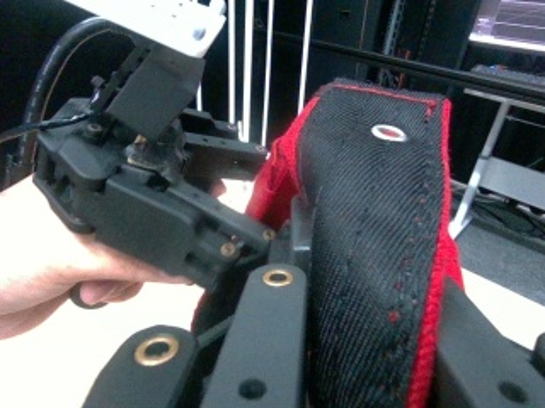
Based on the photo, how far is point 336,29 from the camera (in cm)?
159.4

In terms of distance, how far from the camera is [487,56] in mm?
1463

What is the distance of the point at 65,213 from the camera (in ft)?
0.447

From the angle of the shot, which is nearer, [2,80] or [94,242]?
[94,242]

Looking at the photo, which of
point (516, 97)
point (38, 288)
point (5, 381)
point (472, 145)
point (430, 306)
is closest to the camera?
point (430, 306)

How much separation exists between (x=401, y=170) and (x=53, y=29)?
54.02 inches

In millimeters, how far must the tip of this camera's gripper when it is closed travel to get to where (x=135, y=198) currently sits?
66

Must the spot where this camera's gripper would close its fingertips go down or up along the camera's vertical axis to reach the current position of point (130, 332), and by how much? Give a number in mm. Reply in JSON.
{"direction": "down", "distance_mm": 141}

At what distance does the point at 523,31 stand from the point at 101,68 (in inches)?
60.33

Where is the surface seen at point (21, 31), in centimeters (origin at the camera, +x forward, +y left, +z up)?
(109.6, 72.1, 49.8)

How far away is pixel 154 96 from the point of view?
0.139m

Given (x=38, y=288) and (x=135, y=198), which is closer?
(x=135, y=198)

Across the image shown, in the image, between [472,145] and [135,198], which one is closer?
[135,198]

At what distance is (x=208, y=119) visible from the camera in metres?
0.204

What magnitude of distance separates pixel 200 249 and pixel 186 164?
0.206 feet

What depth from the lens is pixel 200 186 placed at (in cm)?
20.5

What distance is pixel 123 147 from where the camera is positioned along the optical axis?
0.483 feet

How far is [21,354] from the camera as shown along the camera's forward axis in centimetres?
40.0

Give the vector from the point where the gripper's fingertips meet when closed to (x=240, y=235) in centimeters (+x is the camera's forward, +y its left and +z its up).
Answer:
(3.1, 2.7, -0.6)

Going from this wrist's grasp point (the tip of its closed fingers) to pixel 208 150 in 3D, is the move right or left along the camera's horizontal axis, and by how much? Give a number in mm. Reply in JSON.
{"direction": "left", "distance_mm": 47}

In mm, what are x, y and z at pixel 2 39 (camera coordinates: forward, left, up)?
(1077, 759, 464)

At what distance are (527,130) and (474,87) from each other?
3.233ft

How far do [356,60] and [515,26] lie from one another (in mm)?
652

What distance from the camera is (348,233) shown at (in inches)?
2.82

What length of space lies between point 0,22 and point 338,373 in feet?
4.456

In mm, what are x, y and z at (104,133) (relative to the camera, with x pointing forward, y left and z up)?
(140, 62, 26)

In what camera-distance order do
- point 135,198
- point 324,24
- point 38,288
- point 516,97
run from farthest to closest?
point 324,24 → point 516,97 → point 38,288 → point 135,198
